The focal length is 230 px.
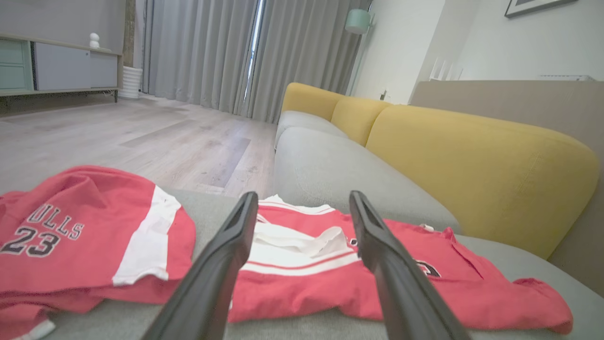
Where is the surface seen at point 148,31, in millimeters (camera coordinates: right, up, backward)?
(-2022, 1965, -2923)

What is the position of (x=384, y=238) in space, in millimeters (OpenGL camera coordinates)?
(28, -20, -78)

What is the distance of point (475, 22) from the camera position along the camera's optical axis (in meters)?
1.61

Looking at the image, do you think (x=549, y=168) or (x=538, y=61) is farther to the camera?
(x=538, y=61)

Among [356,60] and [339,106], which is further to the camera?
[356,60]

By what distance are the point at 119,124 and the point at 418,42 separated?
8.003 feet

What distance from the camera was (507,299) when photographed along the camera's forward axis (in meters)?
0.28

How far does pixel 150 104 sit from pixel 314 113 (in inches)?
75.31

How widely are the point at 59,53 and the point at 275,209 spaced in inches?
88.47

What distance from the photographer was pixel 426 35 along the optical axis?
1.73m

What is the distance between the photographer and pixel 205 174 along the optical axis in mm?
1324

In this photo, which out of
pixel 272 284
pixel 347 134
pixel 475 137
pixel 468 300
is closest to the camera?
pixel 272 284

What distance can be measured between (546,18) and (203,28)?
346.6 centimetres

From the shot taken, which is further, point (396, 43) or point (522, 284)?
point (396, 43)

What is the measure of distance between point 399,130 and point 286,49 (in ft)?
8.57

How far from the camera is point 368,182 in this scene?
738 millimetres

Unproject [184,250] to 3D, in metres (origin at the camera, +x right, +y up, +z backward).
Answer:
(-0.125, -0.074, -0.243)

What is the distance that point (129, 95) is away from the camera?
101.23 inches

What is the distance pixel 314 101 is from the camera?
2692mm

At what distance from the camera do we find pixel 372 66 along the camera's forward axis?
8.821 feet

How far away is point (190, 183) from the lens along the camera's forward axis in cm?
117.2

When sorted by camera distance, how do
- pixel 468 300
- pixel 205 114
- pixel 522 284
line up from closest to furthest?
pixel 468 300, pixel 522 284, pixel 205 114

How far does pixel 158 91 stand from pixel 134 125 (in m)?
1.80
